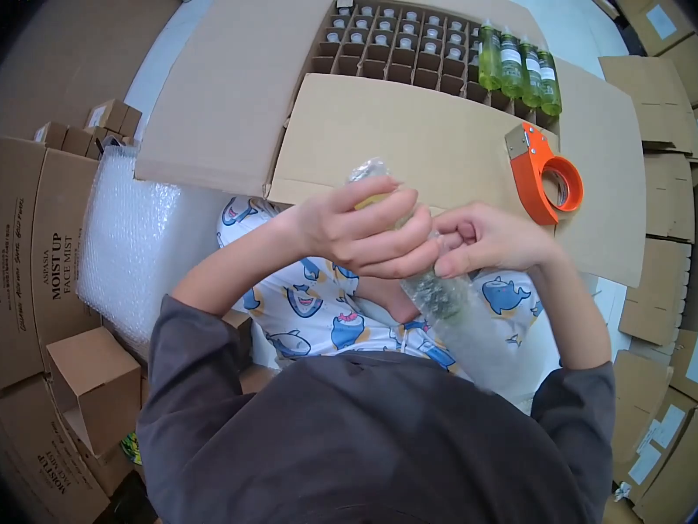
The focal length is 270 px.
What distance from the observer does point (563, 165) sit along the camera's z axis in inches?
10.90

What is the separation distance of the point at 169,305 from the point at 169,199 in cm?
17.2

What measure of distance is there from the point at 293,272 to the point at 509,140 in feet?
1.314

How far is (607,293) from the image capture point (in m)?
0.491

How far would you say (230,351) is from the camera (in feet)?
0.898

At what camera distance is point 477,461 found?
0.162 m

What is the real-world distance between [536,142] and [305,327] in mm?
459

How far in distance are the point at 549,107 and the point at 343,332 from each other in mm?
545

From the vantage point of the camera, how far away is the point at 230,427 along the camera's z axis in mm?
179

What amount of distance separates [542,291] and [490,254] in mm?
93

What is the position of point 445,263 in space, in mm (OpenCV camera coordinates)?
(69, 1, 186)

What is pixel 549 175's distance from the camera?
332 mm

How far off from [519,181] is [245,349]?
2.167ft

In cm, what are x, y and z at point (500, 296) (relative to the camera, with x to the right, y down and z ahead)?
(27.1, 6.0, 42.5)

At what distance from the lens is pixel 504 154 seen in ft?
1.102

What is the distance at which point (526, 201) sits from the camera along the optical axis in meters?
0.335

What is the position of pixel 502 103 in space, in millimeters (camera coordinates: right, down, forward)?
(268, -284, 359)

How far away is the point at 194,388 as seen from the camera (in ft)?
0.659
